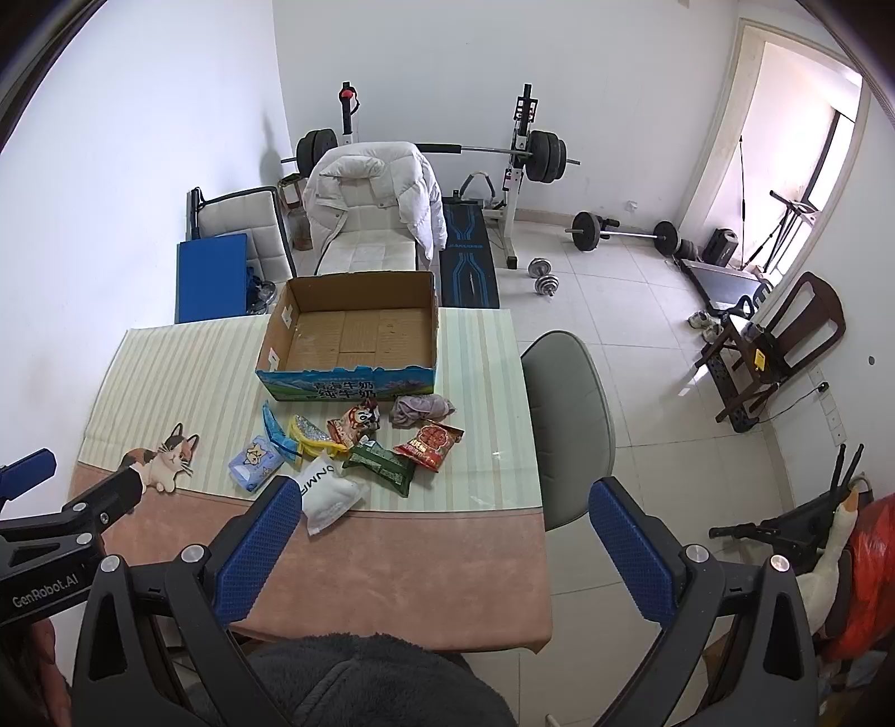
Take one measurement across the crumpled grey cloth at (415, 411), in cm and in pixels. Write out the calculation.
Actual size ≈ 12.3 cm
Edge pixels: (389, 414), (454, 407)
Size in the image = √((454 − 389)² + (414 − 407)²) = 65 px
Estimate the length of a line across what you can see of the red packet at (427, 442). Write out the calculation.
Actual size ≈ 8.4 cm
Edge pixels: (416, 463), (438, 423)
Size in the image = √((438 − 416)² + (463 − 423)²) = 46 px
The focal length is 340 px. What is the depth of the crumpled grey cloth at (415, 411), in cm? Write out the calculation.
Distance from the camera = focal length × actual size / size in the image = 340 × 12.3 / 65 = 64.3 cm
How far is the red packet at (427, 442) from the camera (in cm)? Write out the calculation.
Distance from the camera = focal length × actual size / size in the image = 340 × 8.4 / 46 = 62.1 cm
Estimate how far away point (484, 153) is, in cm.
180.1
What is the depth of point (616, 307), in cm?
180.6
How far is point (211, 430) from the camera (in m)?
0.602
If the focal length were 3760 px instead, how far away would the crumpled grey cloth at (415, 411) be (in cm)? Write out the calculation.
Distance from the camera = focal length × actual size / size in the image = 3760 × 12.3 / 65 = 711.5 cm
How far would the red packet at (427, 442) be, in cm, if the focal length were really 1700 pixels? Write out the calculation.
Distance from the camera = focal length × actual size / size in the image = 1700 × 8.4 / 46 = 310.4 cm
